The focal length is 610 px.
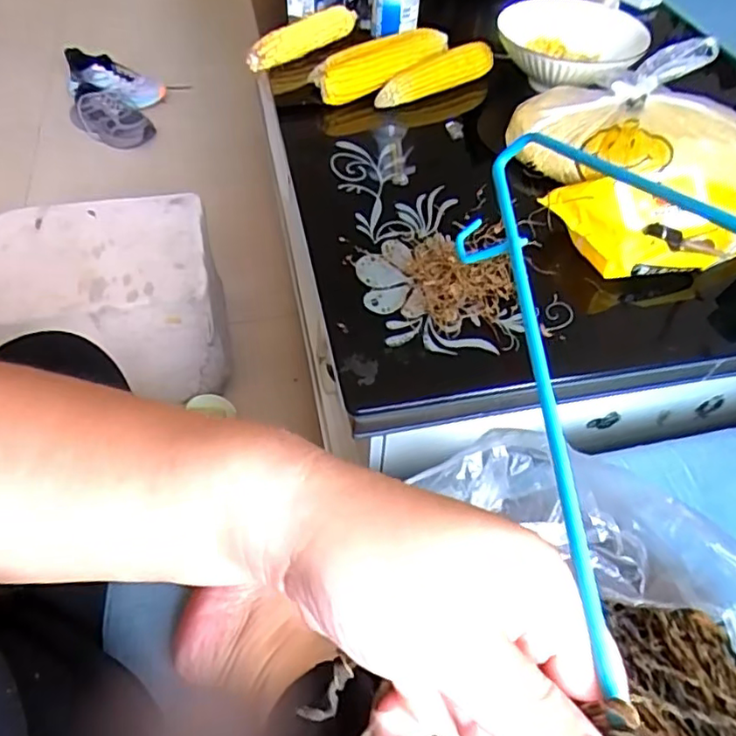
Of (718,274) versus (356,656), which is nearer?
(356,656)

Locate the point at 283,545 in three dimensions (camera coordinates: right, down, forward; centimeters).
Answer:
(-2.5, 5.3, 18.3)

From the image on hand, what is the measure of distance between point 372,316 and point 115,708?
353 mm

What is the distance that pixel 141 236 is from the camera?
995 mm

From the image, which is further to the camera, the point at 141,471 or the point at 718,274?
the point at 718,274

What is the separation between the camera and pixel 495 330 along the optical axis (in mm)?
544

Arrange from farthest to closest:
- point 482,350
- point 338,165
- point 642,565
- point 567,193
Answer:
point 338,165, point 567,193, point 482,350, point 642,565

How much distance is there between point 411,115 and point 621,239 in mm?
385

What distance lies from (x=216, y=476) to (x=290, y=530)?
33 millimetres

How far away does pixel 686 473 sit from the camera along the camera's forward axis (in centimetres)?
53.6

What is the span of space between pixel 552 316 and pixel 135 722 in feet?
1.485

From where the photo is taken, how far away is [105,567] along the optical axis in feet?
0.765

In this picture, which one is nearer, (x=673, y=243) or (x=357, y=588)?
(x=357, y=588)

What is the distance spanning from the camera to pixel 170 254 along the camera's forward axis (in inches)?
36.69

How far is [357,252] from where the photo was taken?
0.609 metres

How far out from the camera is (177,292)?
0.892m

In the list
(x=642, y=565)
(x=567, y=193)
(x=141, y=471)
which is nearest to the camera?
(x=141, y=471)

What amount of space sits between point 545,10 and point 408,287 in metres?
0.557

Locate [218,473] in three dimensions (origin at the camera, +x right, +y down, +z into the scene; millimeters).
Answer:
(-48, 34, 195)

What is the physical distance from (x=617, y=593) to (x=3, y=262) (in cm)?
99.0

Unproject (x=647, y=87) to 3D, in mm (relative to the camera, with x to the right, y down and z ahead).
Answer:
(310, -311, 674)

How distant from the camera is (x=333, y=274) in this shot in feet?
1.946

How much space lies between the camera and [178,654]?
422mm
